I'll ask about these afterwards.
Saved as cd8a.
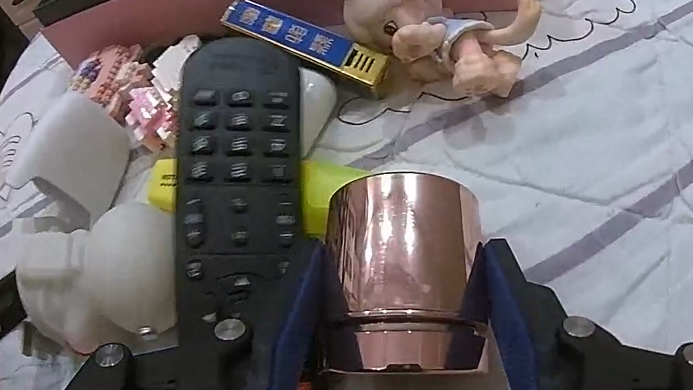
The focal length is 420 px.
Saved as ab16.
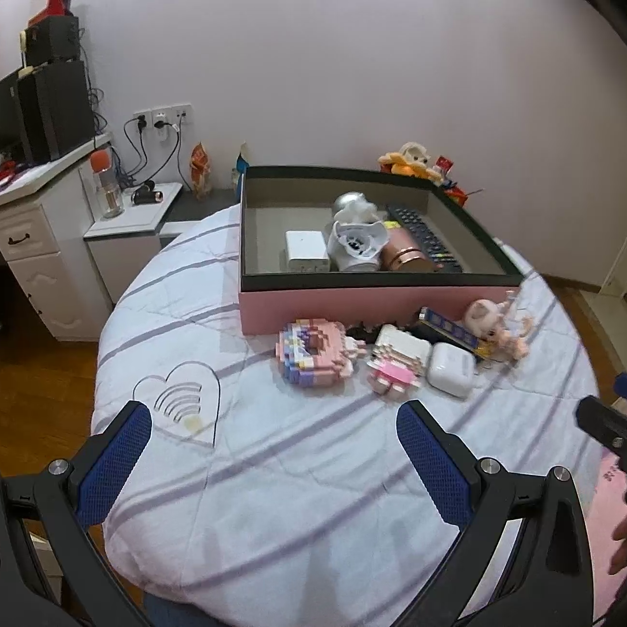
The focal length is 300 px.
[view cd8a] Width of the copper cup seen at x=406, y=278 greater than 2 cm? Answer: yep
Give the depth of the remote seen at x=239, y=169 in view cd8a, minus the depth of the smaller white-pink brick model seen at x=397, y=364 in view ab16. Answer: -6.8 cm
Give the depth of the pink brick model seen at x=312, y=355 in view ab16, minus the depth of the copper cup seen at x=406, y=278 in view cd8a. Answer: 10.9 cm
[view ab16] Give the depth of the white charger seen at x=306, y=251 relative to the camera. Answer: 27.3 cm
